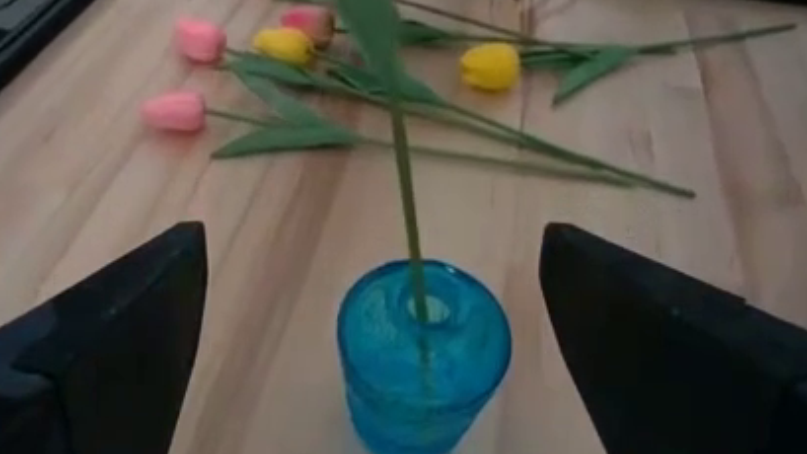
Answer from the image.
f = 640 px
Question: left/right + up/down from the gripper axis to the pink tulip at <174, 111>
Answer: Left: 0.116 m, down: 0.073 m.

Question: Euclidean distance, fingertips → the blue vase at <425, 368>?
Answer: 0.159 m.

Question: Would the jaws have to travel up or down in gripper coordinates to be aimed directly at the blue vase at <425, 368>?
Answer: Down.

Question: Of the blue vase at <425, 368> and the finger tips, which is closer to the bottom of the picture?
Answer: The blue vase at <425, 368>.

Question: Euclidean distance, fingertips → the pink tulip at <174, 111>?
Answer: 0.355 m.

